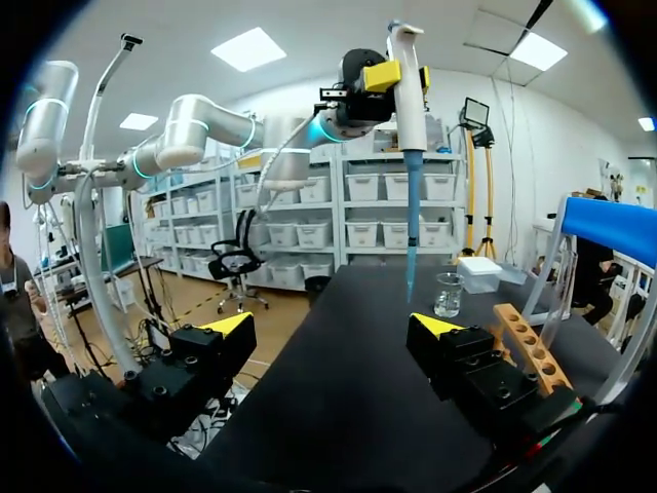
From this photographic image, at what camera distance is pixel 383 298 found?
20.71 inches

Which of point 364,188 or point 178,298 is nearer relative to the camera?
point 364,188

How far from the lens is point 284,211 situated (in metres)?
2.448

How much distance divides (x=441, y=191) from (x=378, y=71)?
1794mm

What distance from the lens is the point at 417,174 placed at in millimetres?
175

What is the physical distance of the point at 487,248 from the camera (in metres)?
1.670

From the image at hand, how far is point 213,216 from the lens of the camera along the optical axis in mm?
2719

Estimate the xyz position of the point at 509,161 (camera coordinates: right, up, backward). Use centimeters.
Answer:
(209.3, 92.6, -179.6)

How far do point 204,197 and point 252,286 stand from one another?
123.6cm

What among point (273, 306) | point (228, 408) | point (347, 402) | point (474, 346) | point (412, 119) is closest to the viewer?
point (474, 346)

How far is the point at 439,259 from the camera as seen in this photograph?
205.4cm

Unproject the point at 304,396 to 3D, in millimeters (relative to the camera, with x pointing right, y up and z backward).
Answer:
(-38, -213, -237)

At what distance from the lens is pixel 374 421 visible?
0.188 metres

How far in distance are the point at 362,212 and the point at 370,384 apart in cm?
205.1

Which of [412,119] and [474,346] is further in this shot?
[412,119]

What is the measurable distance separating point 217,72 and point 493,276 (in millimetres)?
3058

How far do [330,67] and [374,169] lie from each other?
4.706ft

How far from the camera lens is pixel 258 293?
7.528 feet

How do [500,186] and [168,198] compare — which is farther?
[168,198]

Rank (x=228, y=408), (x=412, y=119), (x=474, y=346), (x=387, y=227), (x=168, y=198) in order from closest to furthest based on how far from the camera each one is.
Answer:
(x=474, y=346) < (x=412, y=119) < (x=228, y=408) < (x=387, y=227) < (x=168, y=198)

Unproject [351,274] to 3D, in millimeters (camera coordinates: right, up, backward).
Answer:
(63, -114, -711)

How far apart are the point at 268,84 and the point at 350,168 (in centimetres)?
171.4

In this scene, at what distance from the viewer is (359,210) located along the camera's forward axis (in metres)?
2.230
